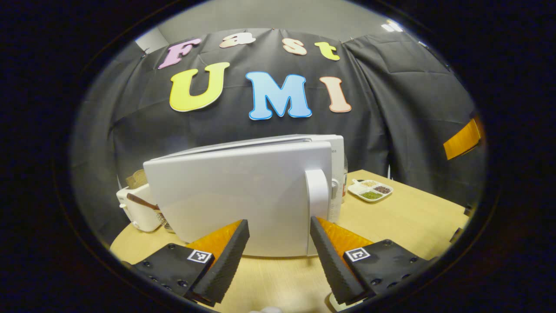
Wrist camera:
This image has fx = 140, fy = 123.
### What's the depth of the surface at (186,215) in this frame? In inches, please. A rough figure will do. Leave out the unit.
8

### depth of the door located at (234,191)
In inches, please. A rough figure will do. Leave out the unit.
7

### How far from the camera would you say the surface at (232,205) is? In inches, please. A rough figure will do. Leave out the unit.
7

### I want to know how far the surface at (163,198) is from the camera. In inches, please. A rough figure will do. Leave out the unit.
7

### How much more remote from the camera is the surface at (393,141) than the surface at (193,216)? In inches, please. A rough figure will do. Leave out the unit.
22

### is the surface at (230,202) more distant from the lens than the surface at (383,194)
No

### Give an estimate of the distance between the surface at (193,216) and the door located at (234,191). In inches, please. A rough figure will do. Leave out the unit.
4

